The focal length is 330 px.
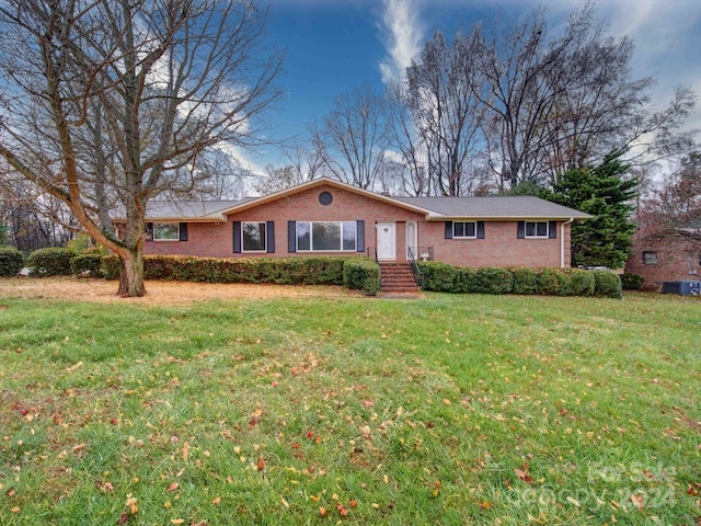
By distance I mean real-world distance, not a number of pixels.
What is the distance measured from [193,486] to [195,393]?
4.71 ft

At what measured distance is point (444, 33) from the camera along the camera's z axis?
1077 inches

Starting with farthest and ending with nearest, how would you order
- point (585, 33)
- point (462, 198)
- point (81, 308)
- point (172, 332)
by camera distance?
point (585, 33) > point (462, 198) > point (81, 308) > point (172, 332)

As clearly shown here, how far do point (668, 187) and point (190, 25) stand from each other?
20.9 m

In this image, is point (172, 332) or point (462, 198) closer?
point (172, 332)

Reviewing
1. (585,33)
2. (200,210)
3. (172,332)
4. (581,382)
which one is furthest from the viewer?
(585,33)

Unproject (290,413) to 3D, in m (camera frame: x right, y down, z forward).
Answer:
(-0.58, 1.45, 3.17)

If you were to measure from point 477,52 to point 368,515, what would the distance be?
32.6 metres

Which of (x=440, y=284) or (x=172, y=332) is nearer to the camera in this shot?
(x=172, y=332)

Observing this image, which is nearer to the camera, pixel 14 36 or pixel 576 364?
pixel 576 364

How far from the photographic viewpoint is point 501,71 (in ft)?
87.6

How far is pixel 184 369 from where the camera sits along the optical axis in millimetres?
4109

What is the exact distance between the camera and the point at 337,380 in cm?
396

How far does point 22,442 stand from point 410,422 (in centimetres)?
317

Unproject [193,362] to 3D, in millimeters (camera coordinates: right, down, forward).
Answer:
(-2105, 1328, 4406)

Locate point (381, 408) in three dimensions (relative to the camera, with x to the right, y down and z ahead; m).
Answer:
(0.32, 1.47, 3.33)

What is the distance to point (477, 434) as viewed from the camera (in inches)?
115

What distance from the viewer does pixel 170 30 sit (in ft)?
19.2

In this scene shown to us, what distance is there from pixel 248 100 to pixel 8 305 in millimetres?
7042

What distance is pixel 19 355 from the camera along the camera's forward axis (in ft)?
14.0

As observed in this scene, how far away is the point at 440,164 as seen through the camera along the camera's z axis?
30266 mm

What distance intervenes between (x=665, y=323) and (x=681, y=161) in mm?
21111

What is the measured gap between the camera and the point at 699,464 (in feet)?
8.52
